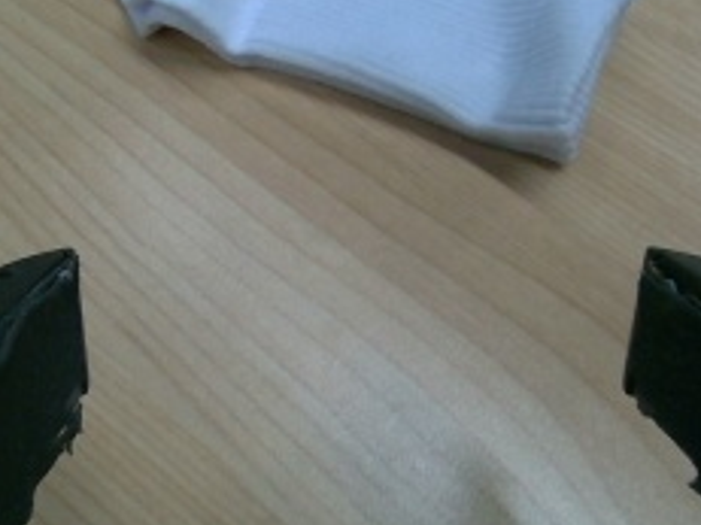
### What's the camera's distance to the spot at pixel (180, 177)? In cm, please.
Around 18.5 centimetres.

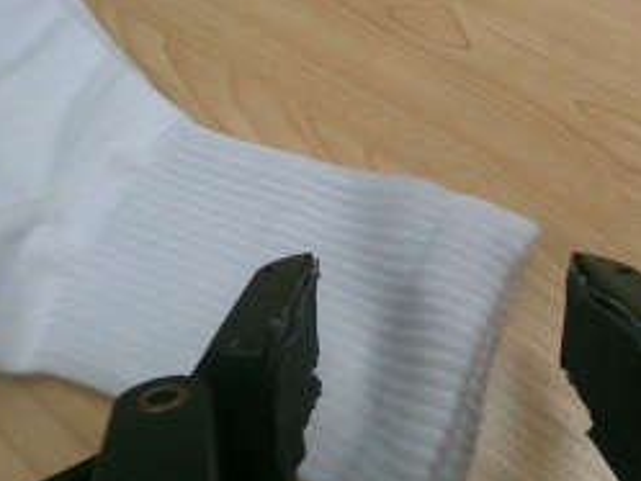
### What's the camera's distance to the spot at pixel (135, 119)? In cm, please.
Around 16.4 centimetres.

